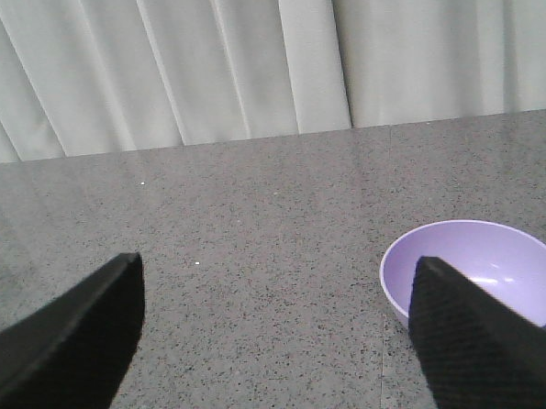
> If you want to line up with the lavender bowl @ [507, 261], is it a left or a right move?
Right.
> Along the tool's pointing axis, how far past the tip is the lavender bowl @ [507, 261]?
0.239 meters.
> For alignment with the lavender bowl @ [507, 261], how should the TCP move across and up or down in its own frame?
Right: 0.199 meters, down: 0.144 meters.
